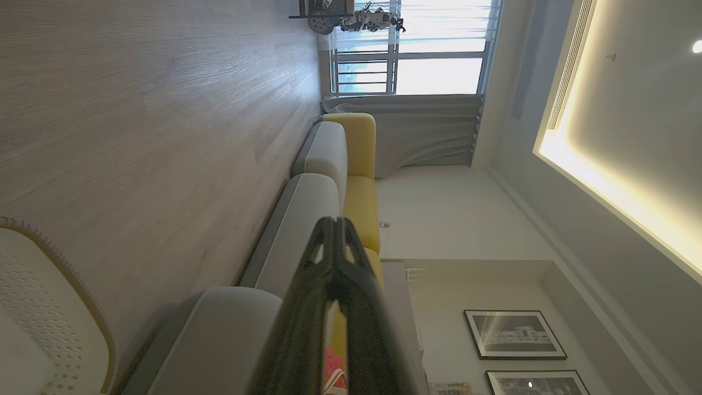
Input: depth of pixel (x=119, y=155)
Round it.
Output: 23 in.
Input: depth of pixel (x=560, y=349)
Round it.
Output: 84 in.
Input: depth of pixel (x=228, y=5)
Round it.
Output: 42 in.
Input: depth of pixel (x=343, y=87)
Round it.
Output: 148 in.
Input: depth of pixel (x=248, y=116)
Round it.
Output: 50 in.
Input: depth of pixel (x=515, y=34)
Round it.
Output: 130 in.
